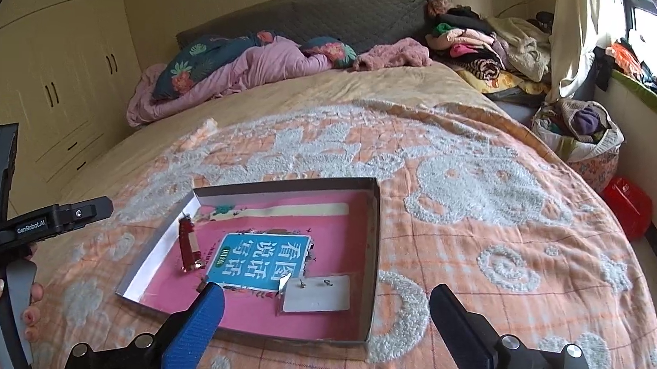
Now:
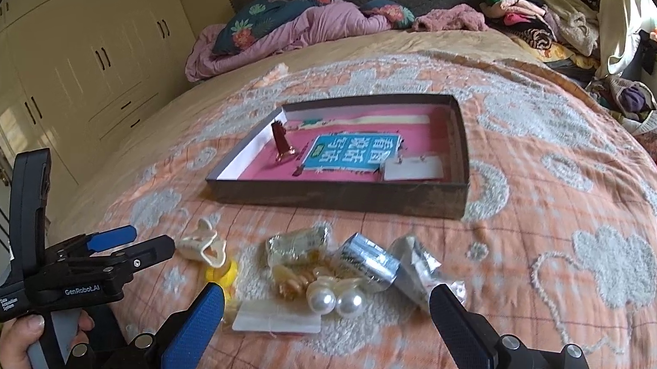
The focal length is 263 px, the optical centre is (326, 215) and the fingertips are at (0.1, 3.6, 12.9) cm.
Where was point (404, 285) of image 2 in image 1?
out of view
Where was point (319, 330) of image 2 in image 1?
out of view
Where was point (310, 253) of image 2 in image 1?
out of view
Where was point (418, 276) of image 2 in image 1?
out of view
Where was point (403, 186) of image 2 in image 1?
[295, 341]
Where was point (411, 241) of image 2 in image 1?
out of view
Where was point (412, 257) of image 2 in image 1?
out of view
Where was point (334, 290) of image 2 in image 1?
out of view
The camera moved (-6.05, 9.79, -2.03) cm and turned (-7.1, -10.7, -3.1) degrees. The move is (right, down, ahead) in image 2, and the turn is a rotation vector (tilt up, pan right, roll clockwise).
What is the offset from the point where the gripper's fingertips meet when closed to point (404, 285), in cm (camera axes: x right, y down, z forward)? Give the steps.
In image 1: out of view, so can't triangulate
Depth by eye ≈ 18.5 cm
Right of the camera ≈ 5.8 cm
Down from the camera ≈ 5.3 cm
Offset = (right, down, depth) − fingertips = (5.8, 5.3, 18.5) − (0.1, 3.6, 12.9) = (5.7, 1.7, 5.6) cm
Between the fingers? no
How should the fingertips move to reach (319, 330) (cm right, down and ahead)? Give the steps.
In image 1: out of view, so can't triangulate
Depth by eye ≈ 18.1 cm
Right of the camera ≈ -0.5 cm
Down from the camera ≈ 8.6 cm
Offset = (right, down, depth) − fingertips = (-0.5, 8.6, 18.1) − (0.1, 3.6, 12.9) = (-0.6, 5.0, 5.2) cm
Between the fingers? no
